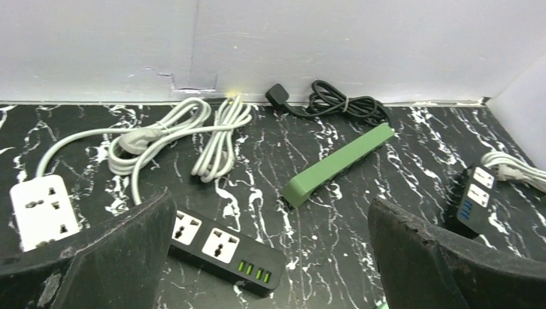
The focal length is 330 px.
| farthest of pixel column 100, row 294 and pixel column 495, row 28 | Pixel column 495, row 28. |
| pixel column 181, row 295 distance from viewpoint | 35.6 centimeters. |
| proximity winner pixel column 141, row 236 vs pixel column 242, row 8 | Pixel column 141, row 236. |
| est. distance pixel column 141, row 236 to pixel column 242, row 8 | 41.7 centimeters. |
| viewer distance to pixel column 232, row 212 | 43.7 centimeters. |
